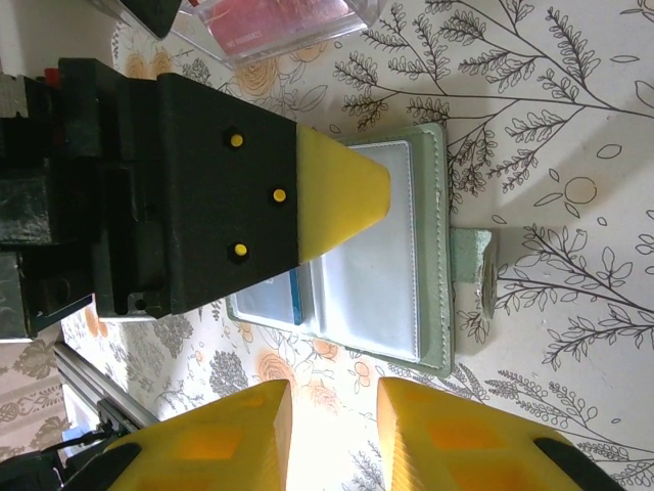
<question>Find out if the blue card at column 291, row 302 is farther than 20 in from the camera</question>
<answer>no</answer>
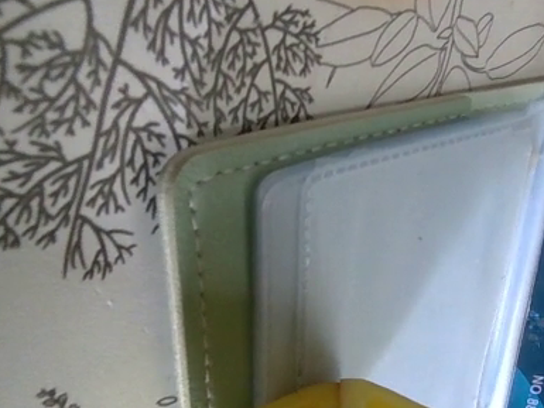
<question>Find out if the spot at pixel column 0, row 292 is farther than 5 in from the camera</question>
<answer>no</answer>
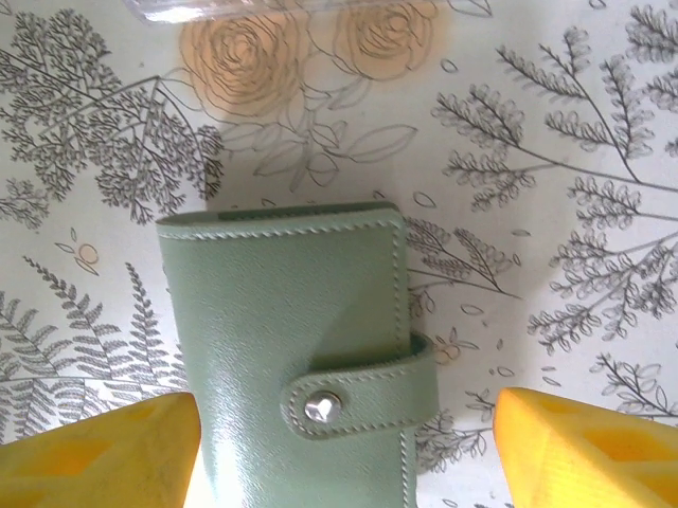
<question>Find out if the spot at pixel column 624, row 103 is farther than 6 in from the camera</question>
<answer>no</answer>
